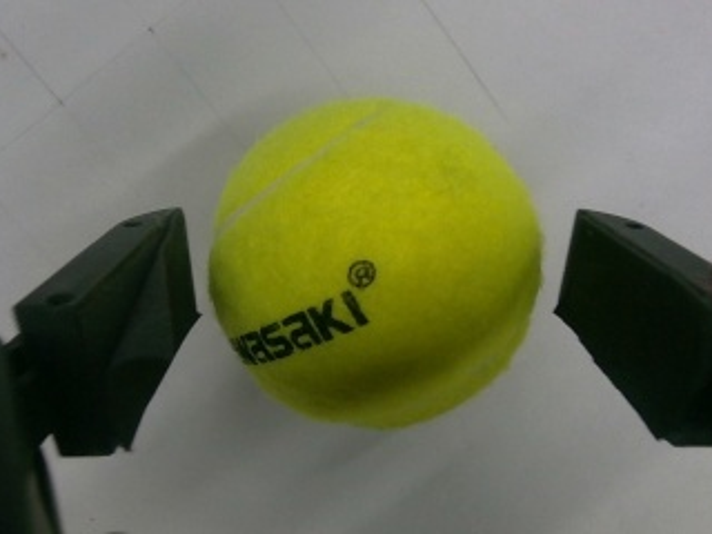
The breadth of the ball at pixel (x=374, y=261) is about 5.9 cm.
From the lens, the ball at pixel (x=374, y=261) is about 8.4 cm away.
